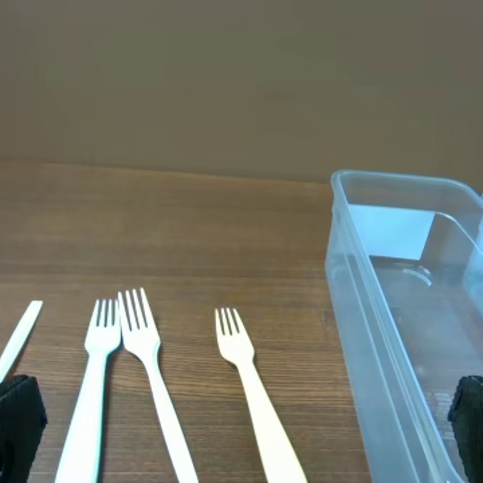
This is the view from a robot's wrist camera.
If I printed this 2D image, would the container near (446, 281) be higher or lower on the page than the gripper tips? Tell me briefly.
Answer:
In the 2D image, the container near (446, 281) appears higher than the gripper tips.
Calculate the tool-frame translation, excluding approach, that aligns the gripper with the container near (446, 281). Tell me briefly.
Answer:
Move the gripper 0.196 metres right and 0.156 metres down.
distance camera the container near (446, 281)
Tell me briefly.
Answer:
Roughly 0.438 metres.
